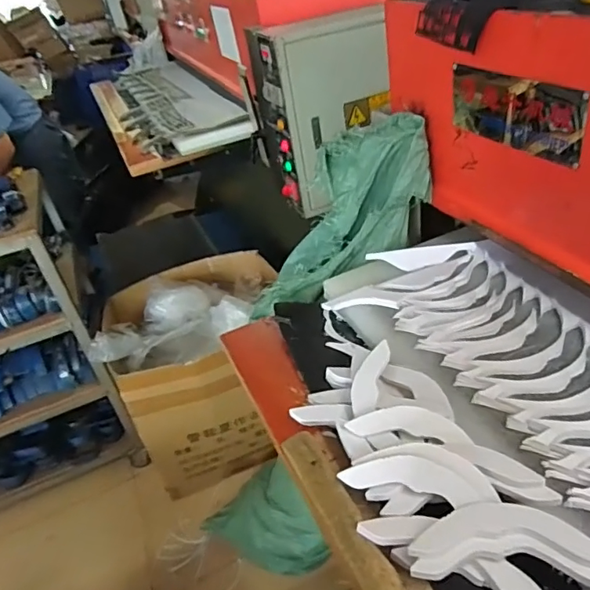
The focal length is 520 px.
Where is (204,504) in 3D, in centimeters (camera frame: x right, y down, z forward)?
(-31.8, 75.2, 188.2)

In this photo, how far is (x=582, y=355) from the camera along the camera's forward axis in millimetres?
697

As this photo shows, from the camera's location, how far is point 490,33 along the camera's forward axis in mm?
716

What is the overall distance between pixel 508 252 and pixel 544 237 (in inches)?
2.68

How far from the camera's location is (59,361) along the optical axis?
1.819m

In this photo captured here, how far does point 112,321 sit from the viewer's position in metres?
1.899

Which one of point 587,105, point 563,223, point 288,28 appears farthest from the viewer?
point 288,28

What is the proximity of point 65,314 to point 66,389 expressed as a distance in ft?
1.064

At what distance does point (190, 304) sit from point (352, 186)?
0.980 metres

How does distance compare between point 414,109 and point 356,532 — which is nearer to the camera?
point 356,532

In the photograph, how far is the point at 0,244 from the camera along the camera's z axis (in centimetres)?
151.3

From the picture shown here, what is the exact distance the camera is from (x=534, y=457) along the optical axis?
1.906 feet

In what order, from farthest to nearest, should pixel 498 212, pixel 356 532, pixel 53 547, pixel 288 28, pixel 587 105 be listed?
pixel 53 547, pixel 288 28, pixel 498 212, pixel 587 105, pixel 356 532

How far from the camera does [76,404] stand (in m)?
1.882

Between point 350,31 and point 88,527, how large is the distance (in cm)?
178.3

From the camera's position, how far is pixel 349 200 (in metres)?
1.055

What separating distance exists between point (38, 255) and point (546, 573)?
146.3cm

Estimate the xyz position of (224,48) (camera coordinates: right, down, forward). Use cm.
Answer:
(-25.1, -89.8, 191.8)

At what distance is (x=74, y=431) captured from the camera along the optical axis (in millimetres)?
1935

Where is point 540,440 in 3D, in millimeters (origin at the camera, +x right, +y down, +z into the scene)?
(292, 173, 590)

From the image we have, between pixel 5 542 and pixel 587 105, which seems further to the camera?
pixel 5 542

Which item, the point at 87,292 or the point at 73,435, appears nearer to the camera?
the point at 73,435

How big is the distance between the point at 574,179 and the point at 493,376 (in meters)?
0.302
